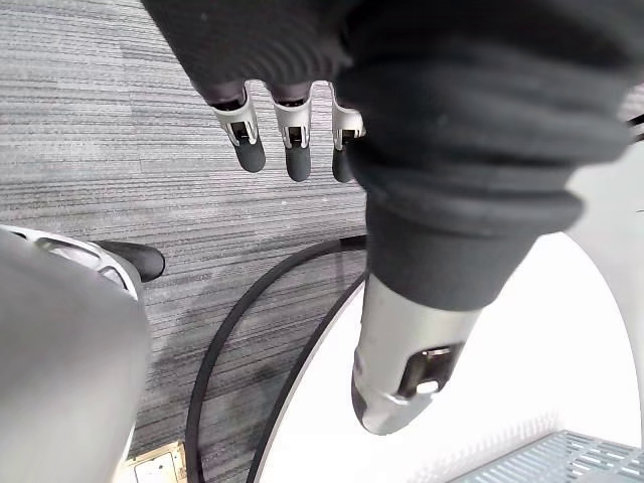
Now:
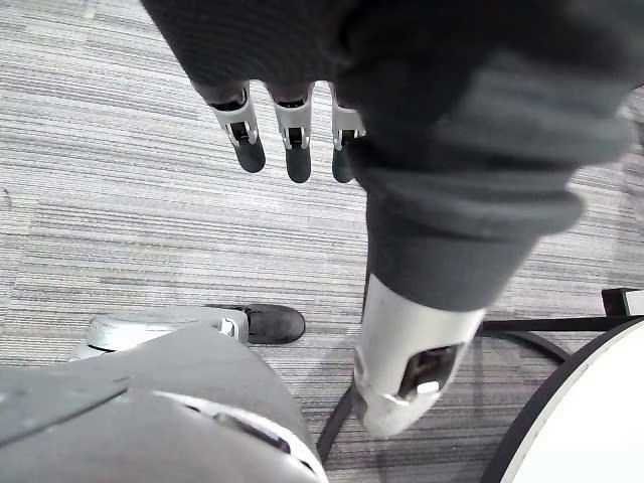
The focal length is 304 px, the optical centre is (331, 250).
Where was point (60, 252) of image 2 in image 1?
out of view
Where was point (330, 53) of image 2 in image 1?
on the gripper
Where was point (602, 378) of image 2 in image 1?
hidden
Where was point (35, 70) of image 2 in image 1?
out of view
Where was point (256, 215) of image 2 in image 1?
[67, 166]
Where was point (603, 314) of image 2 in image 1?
hidden
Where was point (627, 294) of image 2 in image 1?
hidden
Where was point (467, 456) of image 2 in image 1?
hidden
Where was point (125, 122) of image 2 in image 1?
out of view
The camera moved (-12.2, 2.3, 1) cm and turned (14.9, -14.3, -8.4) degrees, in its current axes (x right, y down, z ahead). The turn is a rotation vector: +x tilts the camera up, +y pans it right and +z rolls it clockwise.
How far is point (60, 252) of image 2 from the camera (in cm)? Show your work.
Same point in image 1: out of view, so can't triangulate
Depth by eye ≈ 48.5 cm
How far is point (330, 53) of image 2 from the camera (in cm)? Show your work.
Same point in image 1: it moves with the camera, so can't triangulate
Depth by eye ≈ 6.3 cm
